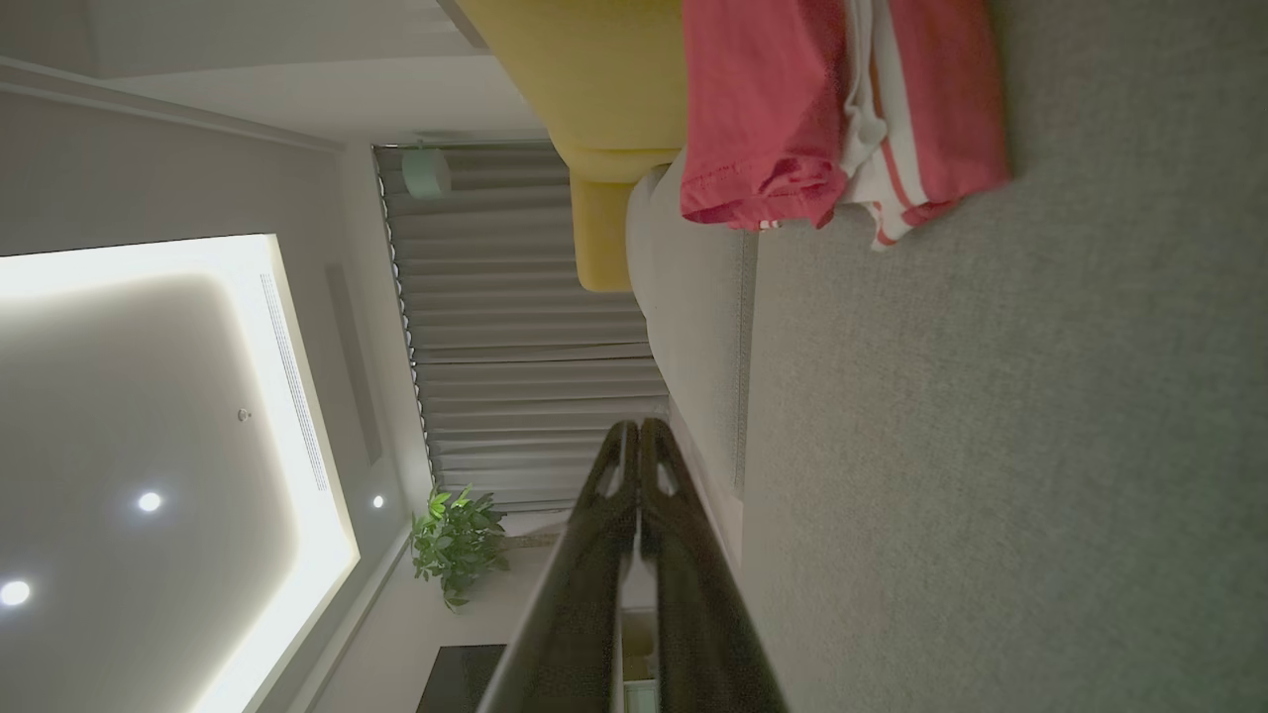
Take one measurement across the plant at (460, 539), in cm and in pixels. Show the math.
True span: about 73.4 cm
Edge pixels: (415, 575), (496, 511)
Span in the image = sqrt((496 - 415)^2 + (575 - 511)^2) = 103 px
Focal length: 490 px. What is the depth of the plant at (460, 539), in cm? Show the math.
Depth = focal length * true span / span in the image = 490 * 73.4 / 103 = 349.2 cm
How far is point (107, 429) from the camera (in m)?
1.883
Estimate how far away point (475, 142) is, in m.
3.188
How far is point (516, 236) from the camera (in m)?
3.448
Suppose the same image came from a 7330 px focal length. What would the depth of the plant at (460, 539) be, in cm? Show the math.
Depth = focal length * true span / span in the image = 7330 * 73.4 / 103 = 5223.5 cm
